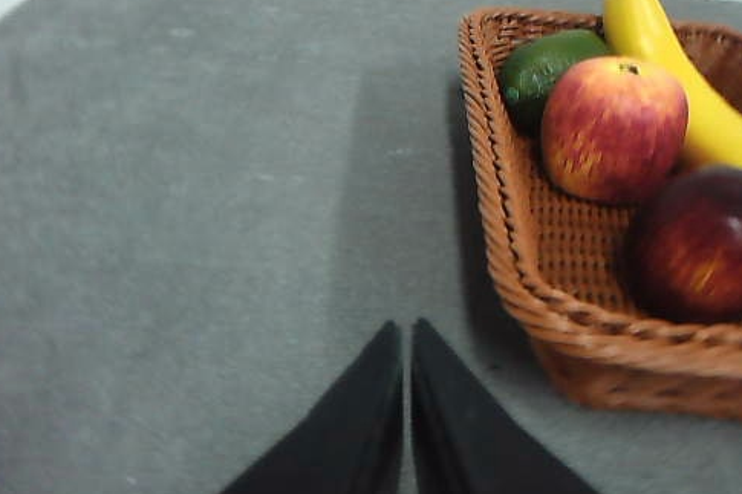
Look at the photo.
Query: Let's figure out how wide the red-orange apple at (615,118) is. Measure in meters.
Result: 0.07 m.
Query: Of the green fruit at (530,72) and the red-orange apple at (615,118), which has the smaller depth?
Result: The red-orange apple.
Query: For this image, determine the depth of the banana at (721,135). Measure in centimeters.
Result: 35 cm.
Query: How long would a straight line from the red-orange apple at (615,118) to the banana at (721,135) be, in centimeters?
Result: 7 cm.
